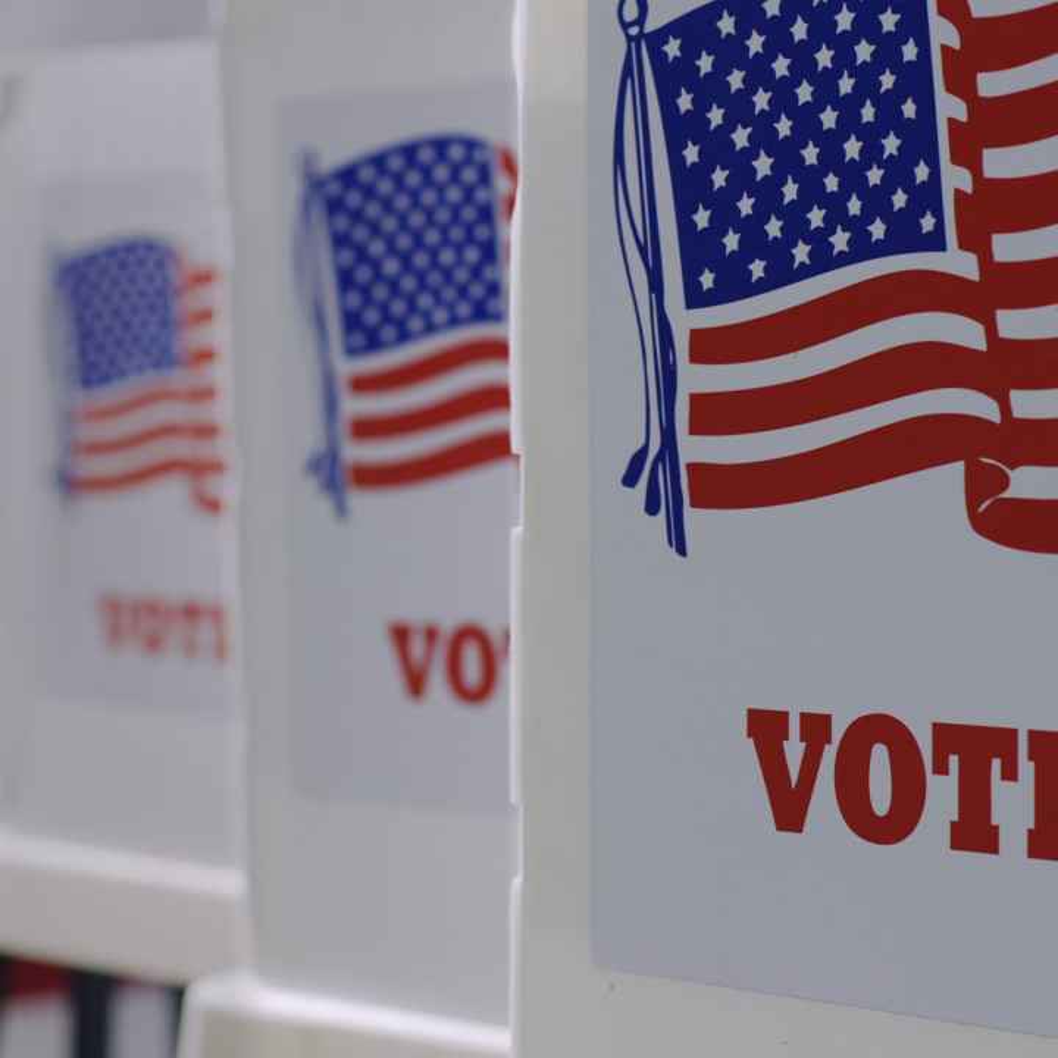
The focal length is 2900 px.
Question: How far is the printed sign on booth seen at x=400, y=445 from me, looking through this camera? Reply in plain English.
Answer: The estimated depth of the printed sign on booth seen at x=400, y=445 from the camera is 1.62 metres.

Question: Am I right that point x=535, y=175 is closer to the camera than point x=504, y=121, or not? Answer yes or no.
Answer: Yes.

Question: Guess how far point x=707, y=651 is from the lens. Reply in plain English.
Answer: The depth at point x=707, y=651 is 1.26 metres.

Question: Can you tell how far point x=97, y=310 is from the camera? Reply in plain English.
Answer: Point x=97, y=310 has a depth from the camera of 2.02 metres.

